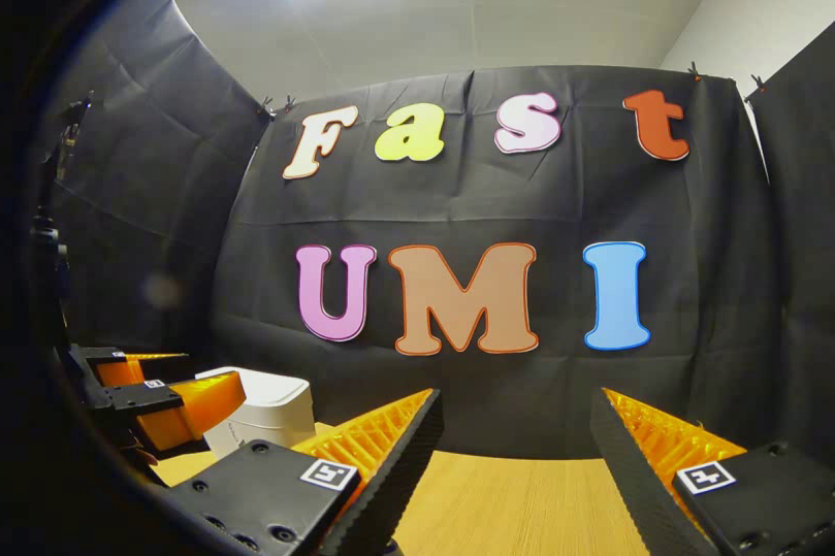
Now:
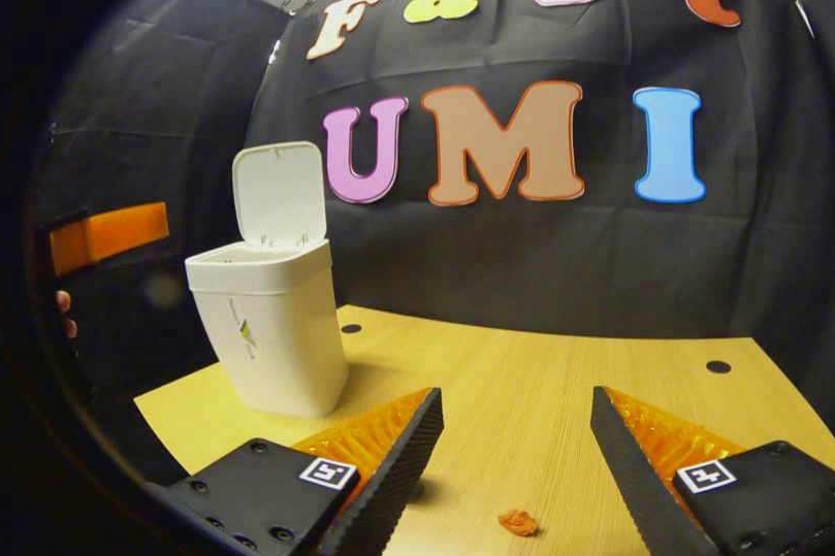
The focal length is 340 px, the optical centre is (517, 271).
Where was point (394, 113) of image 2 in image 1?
[363, 262]
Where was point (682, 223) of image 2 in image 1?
[630, 365]
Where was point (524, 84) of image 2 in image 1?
[483, 245]
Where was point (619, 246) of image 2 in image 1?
[572, 390]
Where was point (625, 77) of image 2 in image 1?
[578, 229]
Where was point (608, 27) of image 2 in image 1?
[562, 176]
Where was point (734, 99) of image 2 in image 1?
[678, 239]
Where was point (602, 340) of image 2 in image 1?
[561, 471]
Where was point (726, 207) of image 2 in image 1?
[670, 347]
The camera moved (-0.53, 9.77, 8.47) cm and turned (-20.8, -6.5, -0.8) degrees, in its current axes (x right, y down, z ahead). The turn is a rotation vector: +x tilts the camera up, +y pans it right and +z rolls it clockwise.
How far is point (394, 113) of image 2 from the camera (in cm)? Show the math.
Same point in image 1: (363, 262)
Lens distortion: too large to triangulate
Depth ≈ 71.3 cm
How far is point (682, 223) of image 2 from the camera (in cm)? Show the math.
Same point in image 1: (630, 365)
Lens distortion: too large to triangulate
Depth ≈ 65.0 cm
